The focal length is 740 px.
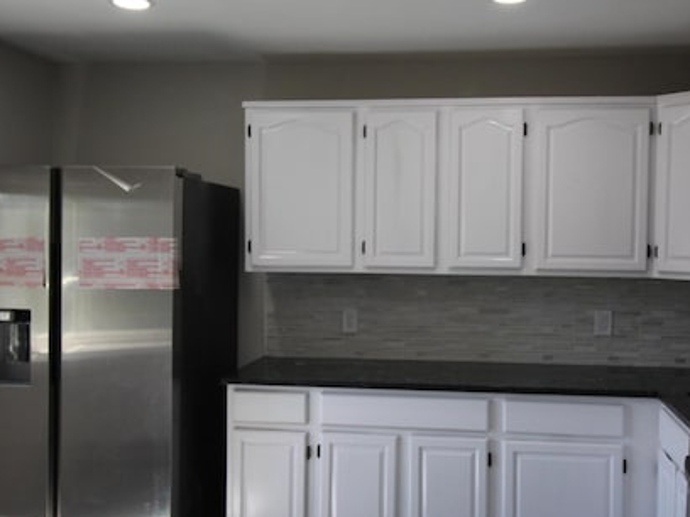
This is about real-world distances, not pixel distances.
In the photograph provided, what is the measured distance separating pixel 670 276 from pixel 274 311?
1853 mm

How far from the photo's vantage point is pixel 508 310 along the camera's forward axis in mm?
3521

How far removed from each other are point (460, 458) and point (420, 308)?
2.82 feet

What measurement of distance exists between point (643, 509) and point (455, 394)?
86 cm

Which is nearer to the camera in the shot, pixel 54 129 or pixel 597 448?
pixel 597 448

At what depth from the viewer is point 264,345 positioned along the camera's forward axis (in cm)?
373

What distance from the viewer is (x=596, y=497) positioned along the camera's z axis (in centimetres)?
286

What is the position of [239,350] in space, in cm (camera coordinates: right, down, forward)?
(-53, 46, 377)

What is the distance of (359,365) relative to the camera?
3.44 metres

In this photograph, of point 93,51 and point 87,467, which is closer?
point 87,467

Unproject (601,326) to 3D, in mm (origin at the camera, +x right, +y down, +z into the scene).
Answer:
(1210, 324, 3437)

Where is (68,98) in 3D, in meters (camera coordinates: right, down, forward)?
(-1.42, -0.82, 3.95)

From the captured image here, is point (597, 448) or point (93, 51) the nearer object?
point (597, 448)

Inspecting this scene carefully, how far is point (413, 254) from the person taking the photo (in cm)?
331

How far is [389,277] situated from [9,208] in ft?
5.53

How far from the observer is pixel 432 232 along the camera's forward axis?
10.8 ft

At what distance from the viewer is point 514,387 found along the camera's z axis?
2.91m

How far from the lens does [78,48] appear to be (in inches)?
143

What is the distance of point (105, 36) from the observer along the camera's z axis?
11.2 ft

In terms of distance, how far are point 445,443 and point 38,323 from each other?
5.63 feet

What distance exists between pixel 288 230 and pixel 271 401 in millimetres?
777
